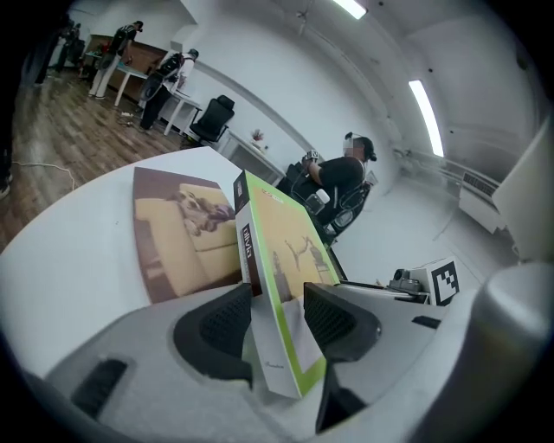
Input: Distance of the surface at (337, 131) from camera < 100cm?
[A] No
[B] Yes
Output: [A]
